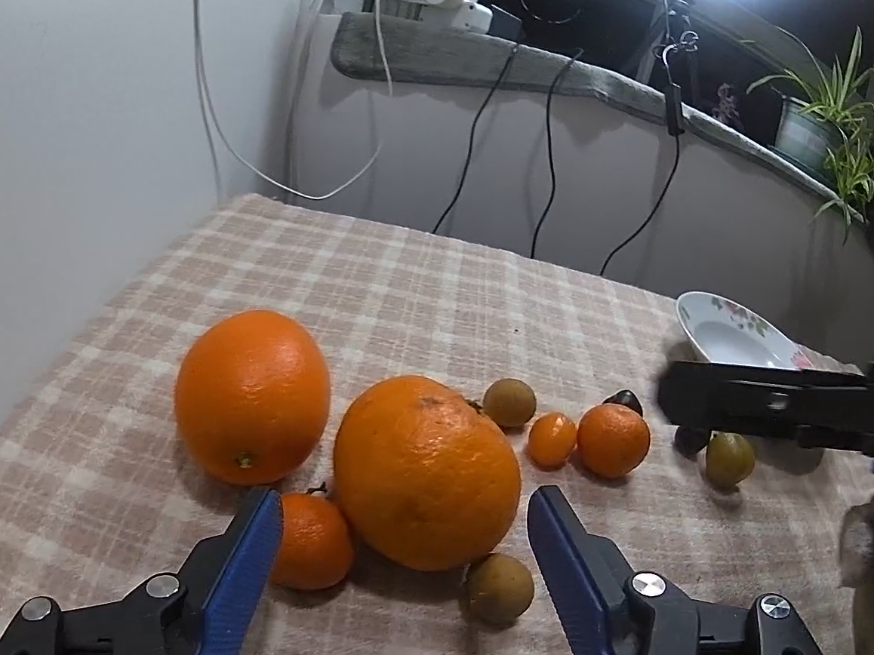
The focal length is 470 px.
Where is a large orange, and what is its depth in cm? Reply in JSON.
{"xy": [425, 469], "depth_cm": 13.7}
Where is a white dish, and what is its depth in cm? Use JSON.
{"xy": [727, 333], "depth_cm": 35.0}
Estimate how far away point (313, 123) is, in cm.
51.2
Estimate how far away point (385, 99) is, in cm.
48.6
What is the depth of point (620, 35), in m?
0.946
